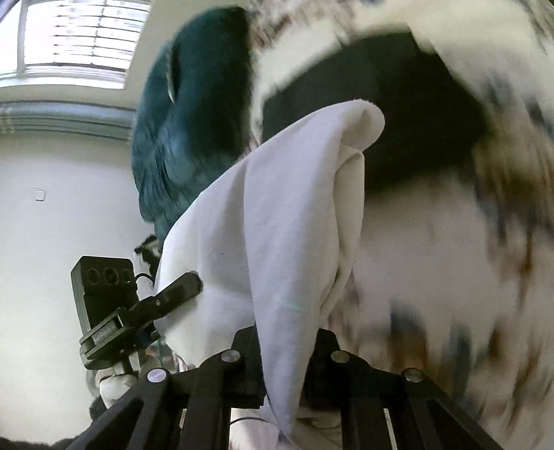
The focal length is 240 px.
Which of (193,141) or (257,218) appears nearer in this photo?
(257,218)

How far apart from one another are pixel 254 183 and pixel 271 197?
0.015 meters

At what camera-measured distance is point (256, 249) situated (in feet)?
0.291

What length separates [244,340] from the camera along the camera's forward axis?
8.7 centimetres

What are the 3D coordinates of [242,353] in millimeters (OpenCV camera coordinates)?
(-13, 46, 78)

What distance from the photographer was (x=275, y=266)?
0.078m

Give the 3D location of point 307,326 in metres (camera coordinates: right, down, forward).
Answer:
(0.009, 0.030, 0.067)

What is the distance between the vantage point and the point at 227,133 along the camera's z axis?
563 mm

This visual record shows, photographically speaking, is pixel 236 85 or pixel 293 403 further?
pixel 236 85

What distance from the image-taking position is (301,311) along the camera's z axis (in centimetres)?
6.8

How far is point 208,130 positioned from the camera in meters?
0.549

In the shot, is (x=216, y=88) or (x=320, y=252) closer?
(x=320, y=252)

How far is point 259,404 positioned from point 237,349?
0.080ft

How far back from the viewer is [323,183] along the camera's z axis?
3.06 inches

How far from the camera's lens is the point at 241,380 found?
6.8 cm

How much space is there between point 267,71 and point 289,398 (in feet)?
2.071

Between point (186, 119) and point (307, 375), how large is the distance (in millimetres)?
646

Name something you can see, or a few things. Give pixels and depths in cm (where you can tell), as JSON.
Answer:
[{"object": "garment", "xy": [270, 224], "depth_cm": 8.7}, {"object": "window", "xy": [75, 33]}, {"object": "dark mat", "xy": [403, 111]}]
